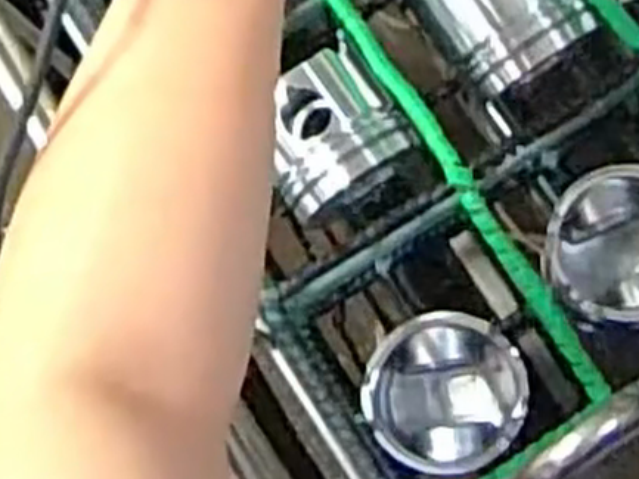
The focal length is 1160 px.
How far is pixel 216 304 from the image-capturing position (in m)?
0.403

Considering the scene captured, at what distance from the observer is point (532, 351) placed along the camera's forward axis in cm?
74.3

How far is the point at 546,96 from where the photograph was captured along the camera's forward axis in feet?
2.464

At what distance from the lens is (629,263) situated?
70.7 centimetres

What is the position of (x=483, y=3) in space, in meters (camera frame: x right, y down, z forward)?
(0.099, -0.143, 0.699)

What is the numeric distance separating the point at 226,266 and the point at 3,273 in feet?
0.240

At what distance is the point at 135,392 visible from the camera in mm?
368

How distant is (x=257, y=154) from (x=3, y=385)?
12.0 cm

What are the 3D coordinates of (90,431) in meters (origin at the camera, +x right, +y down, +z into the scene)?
(-0.069, 0.058, 0.357)

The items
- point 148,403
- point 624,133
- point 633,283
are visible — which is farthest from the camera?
point 624,133

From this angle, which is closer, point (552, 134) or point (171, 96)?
point (171, 96)

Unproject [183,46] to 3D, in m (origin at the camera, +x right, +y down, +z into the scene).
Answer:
(-0.046, -0.066, 0.408)

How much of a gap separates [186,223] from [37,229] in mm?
50

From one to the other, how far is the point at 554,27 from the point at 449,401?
23.6 cm

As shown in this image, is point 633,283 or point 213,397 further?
point 633,283

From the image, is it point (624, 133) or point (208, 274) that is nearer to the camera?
point (208, 274)

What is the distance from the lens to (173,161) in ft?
1.307

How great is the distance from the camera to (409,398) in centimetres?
70.3

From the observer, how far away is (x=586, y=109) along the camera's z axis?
2.446ft

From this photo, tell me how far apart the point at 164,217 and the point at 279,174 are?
0.316 meters

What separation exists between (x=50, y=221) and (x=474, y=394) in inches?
14.52

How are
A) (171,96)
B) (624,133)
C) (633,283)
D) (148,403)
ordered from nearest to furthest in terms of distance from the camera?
(148,403)
(171,96)
(633,283)
(624,133)

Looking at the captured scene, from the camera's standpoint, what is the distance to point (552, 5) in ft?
2.277
